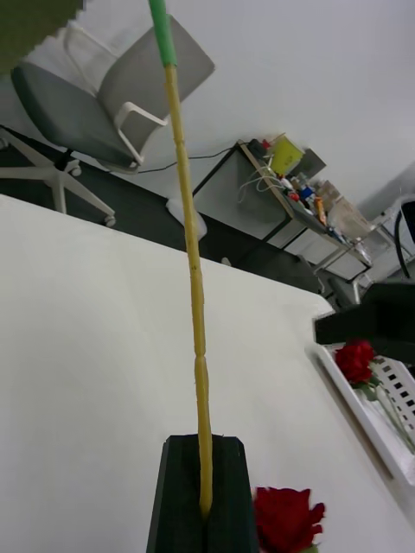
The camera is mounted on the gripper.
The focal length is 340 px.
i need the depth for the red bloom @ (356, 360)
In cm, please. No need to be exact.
I'd say 80 centimeters.
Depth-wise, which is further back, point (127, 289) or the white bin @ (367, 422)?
It would be the white bin @ (367, 422).
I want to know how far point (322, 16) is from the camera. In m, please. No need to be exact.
Depth: 1.93 meters.
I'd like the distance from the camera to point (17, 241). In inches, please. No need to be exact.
Somewhere near 17 inches.
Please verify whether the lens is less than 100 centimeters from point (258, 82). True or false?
False
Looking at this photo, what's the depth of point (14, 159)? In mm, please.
Maybe 1696 millimeters.
